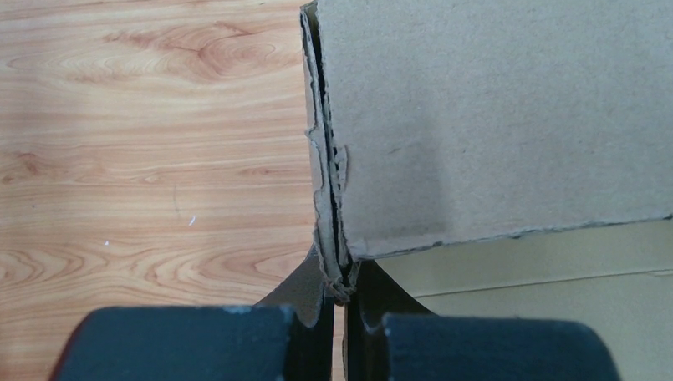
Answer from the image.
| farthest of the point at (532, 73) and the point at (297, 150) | the point at (297, 150) |
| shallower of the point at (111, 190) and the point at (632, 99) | the point at (632, 99) |
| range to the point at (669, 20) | 7.5 cm |
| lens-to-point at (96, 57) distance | 30.7 cm |
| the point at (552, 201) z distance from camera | 7.0 cm |
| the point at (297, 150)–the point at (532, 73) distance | 20.5 cm |
